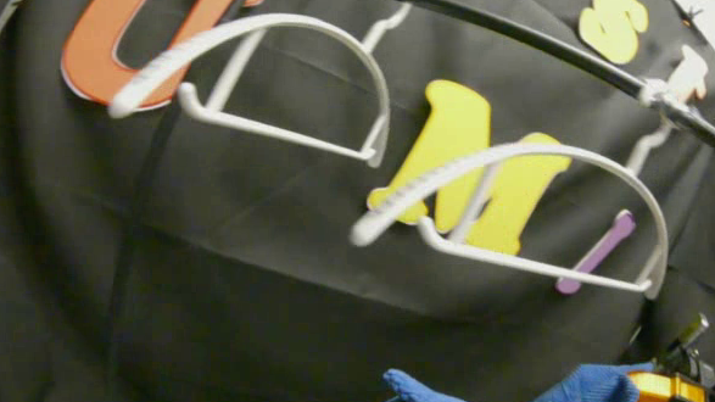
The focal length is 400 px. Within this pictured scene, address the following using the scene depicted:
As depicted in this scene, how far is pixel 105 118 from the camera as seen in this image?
0.496 meters

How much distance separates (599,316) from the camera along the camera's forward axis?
2.643ft

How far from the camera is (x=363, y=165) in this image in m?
0.609

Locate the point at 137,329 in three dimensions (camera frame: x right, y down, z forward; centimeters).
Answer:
(-42.8, 25.2, 61.6)

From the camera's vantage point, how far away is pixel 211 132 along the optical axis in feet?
1.790

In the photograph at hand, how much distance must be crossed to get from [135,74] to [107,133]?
0.346 ft

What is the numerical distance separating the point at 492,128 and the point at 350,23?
1.021 ft

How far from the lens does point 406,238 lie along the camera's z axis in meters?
0.657

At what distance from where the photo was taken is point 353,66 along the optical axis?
0.564m

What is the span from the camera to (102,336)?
0.612 metres

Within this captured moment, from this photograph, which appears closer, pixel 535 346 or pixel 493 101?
pixel 493 101

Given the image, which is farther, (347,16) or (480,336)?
(480,336)

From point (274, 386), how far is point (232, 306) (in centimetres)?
24.2

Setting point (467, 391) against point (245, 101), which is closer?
point (245, 101)

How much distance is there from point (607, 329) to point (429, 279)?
58.3 cm

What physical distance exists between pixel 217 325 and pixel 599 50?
38.10 inches

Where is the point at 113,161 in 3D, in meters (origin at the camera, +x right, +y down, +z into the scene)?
(-0.380, -0.081, 0.520)

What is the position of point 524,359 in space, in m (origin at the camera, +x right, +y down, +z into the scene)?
(0.392, 0.430, 0.799)

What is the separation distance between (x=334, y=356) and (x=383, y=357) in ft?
0.335

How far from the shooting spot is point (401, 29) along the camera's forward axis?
0.565 m

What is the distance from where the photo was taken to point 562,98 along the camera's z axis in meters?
0.653
